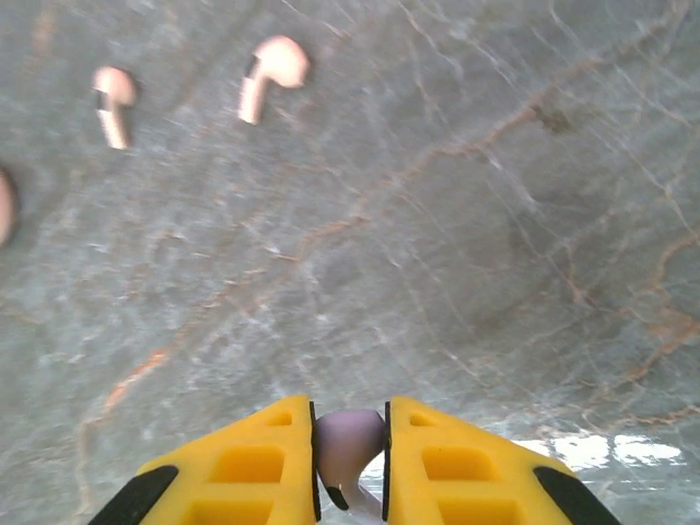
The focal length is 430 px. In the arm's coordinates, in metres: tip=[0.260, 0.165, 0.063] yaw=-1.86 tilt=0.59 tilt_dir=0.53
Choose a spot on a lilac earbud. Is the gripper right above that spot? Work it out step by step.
Lilac earbud: pixel (348, 434)
Spot straight below the gripper: (356, 419)
Error right in the image ≈ 0.002 m
Error up in the image ≈ 0.001 m
Image right, in the arm's axes = (cos(yaw), sin(yaw)) = (cos(-1.86), sin(-1.86)) = (-0.285, -0.958)
Image up, in the arm's axes = (-sin(yaw), cos(yaw)) = (0.958, -0.285)
Move = error right * image right + error up * image up = 0.002 * (-0.285, -0.958) + 0.001 * (0.958, -0.285) = (0.000, -0.002) m
Goal = tip + move = (0.260, 0.165) + (0.000, -0.002) = (0.260, 0.163) m
Length of the move = sqrt(0.000^2 + (-0.002)^2) = 0.002 m
Lined up (within 0.02 m)? 0.002 < 0.02, so yes
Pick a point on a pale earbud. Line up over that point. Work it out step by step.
Pale earbud: pixel (280, 60)
Spot straight below the gripper: (356, 419)
Error right in the image ≈ -0.047 m
Error up in the image ≈ 0.098 m
Image right, in the arm's axes = (cos(yaw), sin(yaw)) = (cos(-1.86), sin(-1.86)) = (-0.285, -0.958)
Image up, in the arm's axes = (-sin(yaw), cos(yaw)) = (0.958, -0.285)
Move = error right * image right + error up * image up = -0.047 * (-0.285, -0.958) + 0.098 * (0.958, -0.285) = (0.107, 0.017) m
Goal = tip + move = (0.260, 0.165) + (0.107, 0.017) = (0.367, 0.182) m
Length of the move = sqrt(0.107^2 + 0.017^2) = 0.108 m
Already lined up (within 0.02 m)? 0.108 >= 0.02, so no
